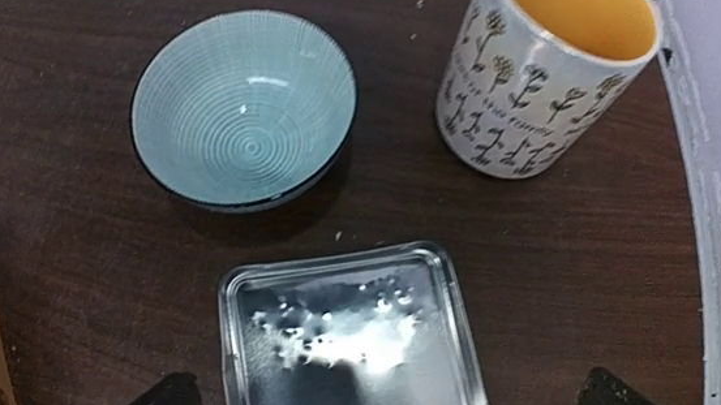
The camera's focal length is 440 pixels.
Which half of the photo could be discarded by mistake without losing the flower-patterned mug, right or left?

left

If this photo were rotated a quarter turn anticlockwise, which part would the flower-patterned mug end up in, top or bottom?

top

